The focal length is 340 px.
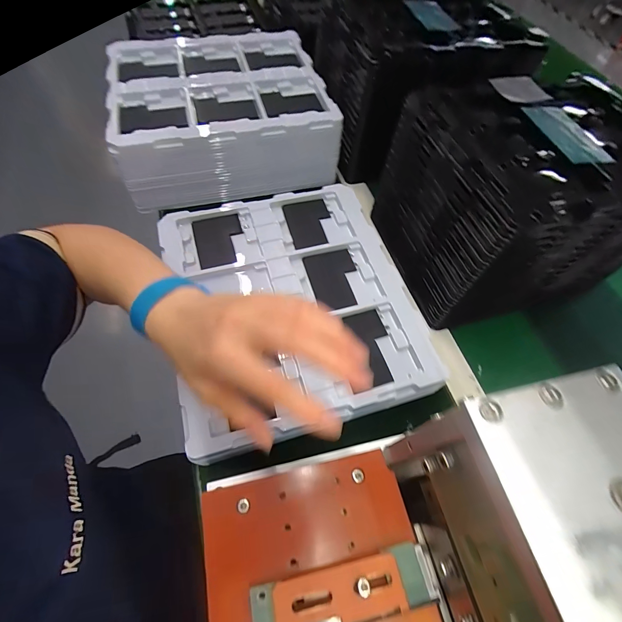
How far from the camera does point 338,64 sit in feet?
1.753

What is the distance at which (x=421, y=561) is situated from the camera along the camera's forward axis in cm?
21.6

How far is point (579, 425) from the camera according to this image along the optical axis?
0.463ft

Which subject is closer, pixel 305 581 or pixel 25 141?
pixel 305 581

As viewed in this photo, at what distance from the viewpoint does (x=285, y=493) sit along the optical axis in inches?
9.51

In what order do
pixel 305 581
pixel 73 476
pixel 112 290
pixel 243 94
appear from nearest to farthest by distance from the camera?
pixel 305 581, pixel 73 476, pixel 112 290, pixel 243 94

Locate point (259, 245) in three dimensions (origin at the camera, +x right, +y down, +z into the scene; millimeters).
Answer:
(-68, -86, 442)

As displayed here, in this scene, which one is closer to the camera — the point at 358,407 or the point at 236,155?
the point at 358,407

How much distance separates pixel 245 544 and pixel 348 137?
20.22 inches

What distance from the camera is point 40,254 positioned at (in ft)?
0.989

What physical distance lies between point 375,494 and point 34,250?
0.353m

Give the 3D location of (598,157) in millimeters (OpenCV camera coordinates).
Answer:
(296, -158, 345)

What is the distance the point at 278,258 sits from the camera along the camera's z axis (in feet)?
1.421

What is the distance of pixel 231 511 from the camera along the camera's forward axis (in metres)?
0.234

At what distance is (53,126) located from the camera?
450 millimetres

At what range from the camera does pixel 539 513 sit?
0.124 m

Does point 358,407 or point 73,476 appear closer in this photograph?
point 73,476

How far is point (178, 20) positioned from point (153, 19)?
0.392ft

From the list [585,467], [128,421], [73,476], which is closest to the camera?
[585,467]

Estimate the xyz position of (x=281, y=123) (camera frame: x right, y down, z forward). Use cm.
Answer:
(-4.3, -27.1, 48.3)

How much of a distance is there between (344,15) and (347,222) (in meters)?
0.269

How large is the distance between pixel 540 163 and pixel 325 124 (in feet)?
0.912
